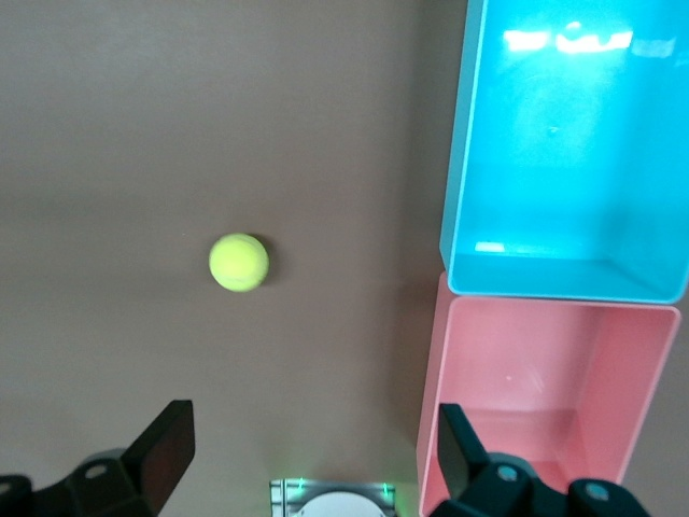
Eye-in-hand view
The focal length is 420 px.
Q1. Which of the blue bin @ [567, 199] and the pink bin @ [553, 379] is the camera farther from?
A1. pink bin

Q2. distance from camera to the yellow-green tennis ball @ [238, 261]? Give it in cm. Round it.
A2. 47

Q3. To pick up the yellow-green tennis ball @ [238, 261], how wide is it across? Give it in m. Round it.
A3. 0.07

